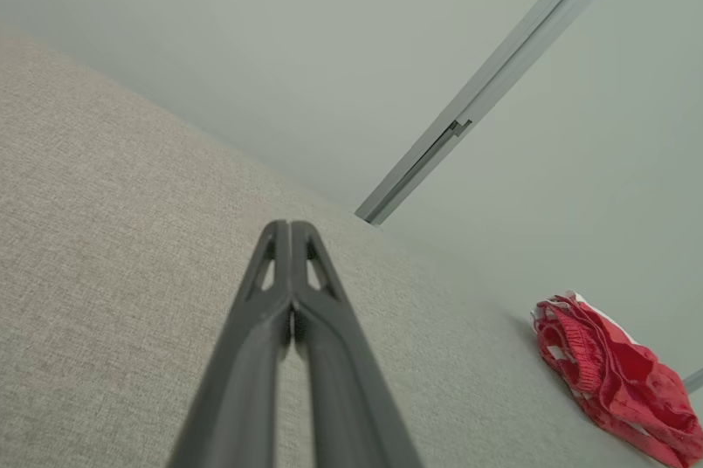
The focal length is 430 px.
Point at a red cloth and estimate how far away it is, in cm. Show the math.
Location: (631, 395)
Edge pixels: (589, 416), (648, 349)
Size in the image = sqrt((648 - 589)^2 + (416 - 349)^2) = 89 px
True size ≈ 8.8 cm
Distance from the camera = focal length * true size / size in the image = 430 * 8.8 / 89 = 42.5 cm
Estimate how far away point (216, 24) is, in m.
0.63
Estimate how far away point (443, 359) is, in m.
0.34
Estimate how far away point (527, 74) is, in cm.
69.6
